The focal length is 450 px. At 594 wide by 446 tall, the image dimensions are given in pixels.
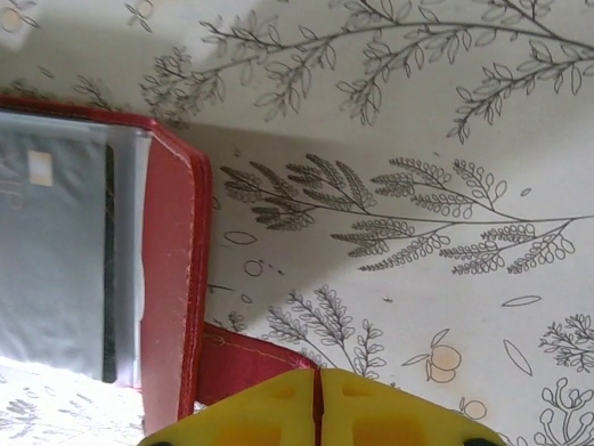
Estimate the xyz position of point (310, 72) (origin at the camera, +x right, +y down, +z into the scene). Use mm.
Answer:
(4, -45, 133)

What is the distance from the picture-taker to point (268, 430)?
2.80 inches

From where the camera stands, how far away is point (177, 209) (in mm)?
138

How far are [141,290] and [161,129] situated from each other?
0.188 ft

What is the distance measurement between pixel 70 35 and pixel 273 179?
0.085m

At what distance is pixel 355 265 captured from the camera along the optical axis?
0.468 ft

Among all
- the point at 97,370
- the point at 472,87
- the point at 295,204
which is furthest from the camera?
the point at 97,370

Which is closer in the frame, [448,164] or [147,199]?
[448,164]

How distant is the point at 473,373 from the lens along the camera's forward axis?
14.0 cm

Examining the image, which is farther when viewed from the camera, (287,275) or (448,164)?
(287,275)

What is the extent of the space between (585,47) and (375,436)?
11.1 centimetres

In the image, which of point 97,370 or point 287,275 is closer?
point 287,275

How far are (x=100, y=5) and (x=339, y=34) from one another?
0.261ft

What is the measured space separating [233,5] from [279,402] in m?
0.114

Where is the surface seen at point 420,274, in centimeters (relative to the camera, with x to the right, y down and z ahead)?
(3.8, 1.6, 13.8)

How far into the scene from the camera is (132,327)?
0.547 feet

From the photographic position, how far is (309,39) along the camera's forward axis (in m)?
0.131

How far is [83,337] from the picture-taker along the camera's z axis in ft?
0.549

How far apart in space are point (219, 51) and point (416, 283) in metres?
0.095

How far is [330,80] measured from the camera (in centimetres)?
13.2

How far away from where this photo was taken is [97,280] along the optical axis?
0.526ft

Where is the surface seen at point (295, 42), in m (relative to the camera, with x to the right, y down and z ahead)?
(0.000, -0.054, 0.132)

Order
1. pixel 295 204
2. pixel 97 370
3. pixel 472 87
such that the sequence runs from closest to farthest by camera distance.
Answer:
pixel 472 87 < pixel 295 204 < pixel 97 370
